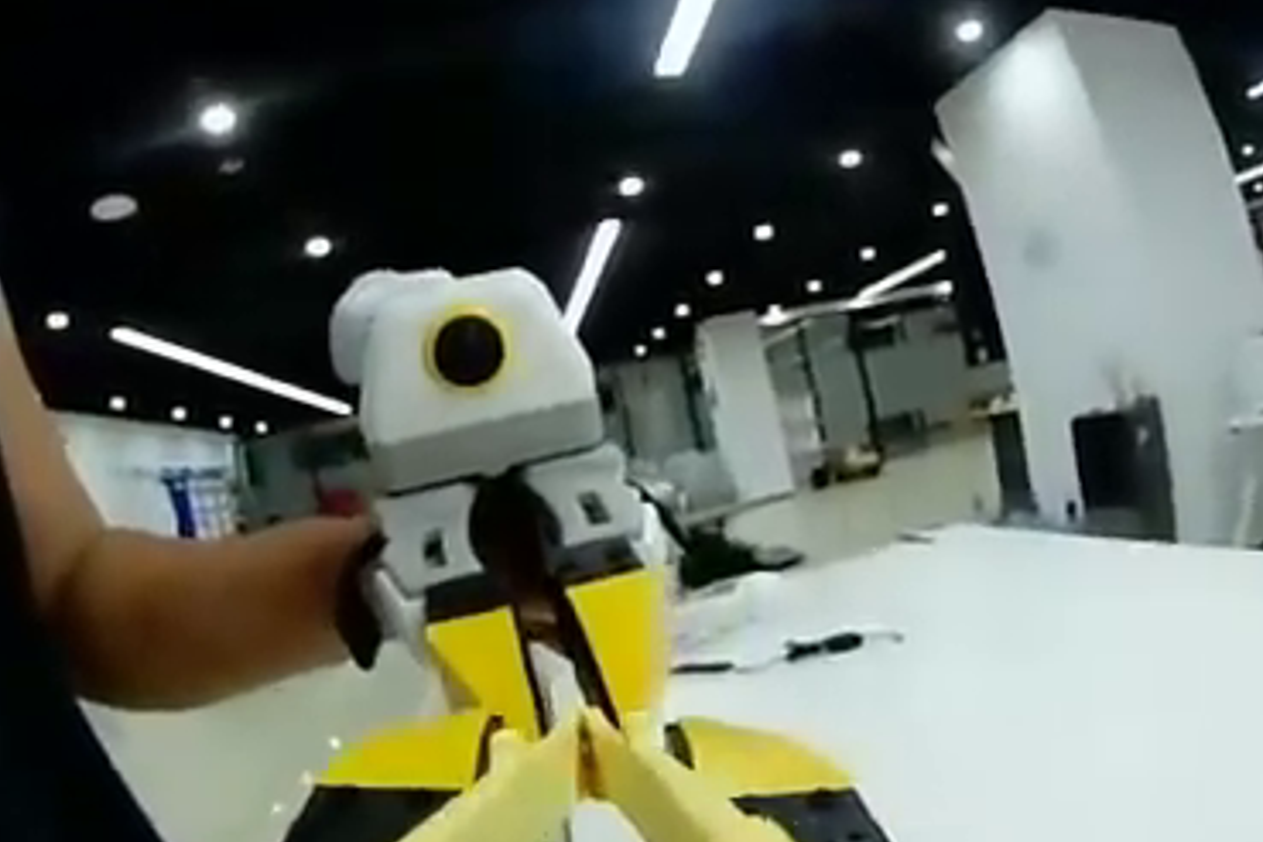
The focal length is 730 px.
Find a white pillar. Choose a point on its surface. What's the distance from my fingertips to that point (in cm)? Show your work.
Where the fingertips would meet: at (648, 697), depth ~ 12.8 cm
White pillar: at (727, 343), depth ~ 591.4 cm
Ahead = object depth - fingertip depth = 591.4 - 12.8 = 578.6 cm
Right of the fingertips ~ 114.3 cm
Down from the fingertips ~ -53.2 cm
Total distance = sqrt(ahead**2 + right**2 + down**2) = sqrt(578.6**2 + 114.3**2 + (-53.2)**2) = 592.2 cm
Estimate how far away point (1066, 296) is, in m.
2.665
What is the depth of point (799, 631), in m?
1.327
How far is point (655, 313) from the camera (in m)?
5.968
